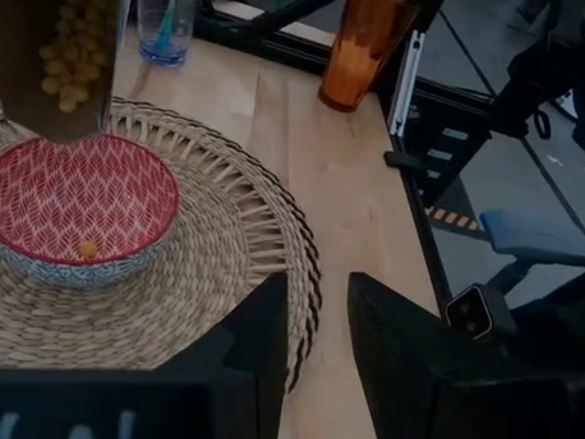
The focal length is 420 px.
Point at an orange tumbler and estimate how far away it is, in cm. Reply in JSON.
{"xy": [381, 10], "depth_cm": 49.9}
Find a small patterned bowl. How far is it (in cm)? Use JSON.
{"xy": [77, 199], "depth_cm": 28.3}
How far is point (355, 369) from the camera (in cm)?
31.6
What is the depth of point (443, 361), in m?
0.06
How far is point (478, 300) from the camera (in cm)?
34.1
